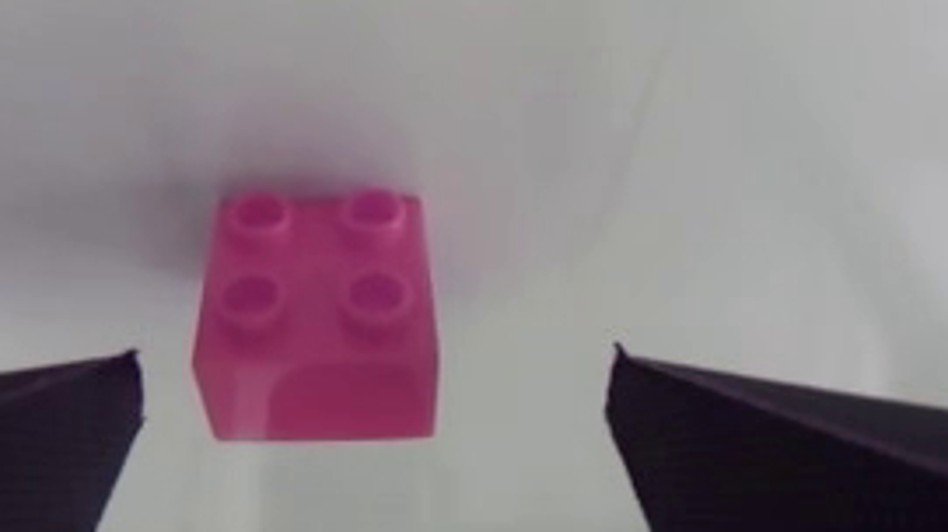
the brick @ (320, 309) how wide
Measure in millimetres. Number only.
30
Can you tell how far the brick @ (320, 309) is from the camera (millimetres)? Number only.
103
